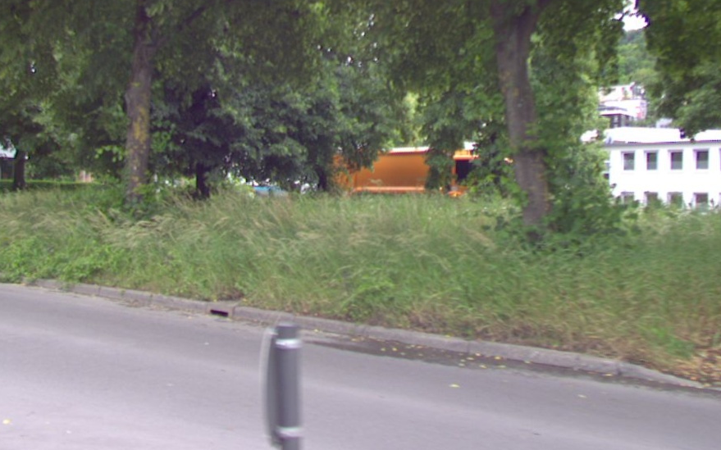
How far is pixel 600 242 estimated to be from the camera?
9510 millimetres

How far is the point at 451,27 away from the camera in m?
11.8

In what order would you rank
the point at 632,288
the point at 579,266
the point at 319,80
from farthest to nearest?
the point at 319,80, the point at 579,266, the point at 632,288

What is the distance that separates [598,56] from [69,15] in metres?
10.1

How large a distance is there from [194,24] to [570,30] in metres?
6.73

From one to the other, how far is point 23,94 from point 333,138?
10239 millimetres

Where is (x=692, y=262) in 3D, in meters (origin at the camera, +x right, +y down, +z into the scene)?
(3.41, 0.36, 8.87)

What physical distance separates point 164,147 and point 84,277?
3.47m

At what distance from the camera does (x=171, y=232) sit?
486 inches

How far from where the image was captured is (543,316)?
8291 millimetres

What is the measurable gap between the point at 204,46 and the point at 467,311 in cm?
1079

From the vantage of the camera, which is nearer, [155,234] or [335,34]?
[155,234]

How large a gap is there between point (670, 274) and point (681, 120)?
1894cm

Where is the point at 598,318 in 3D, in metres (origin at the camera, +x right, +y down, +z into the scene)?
(2.23, 0.85, 8.08)

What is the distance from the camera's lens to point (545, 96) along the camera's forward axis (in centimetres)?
1016

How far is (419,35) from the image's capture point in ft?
42.8

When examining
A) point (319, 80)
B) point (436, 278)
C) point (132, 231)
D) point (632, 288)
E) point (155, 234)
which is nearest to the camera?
point (632, 288)

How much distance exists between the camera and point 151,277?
12.0 m

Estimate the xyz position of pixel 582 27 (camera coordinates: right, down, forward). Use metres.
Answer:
(2.97, -2.59, 11.22)

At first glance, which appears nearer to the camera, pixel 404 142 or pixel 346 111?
pixel 346 111

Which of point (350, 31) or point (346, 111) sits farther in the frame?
point (346, 111)

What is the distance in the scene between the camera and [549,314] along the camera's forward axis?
8.33 metres

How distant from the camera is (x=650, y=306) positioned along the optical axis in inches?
322
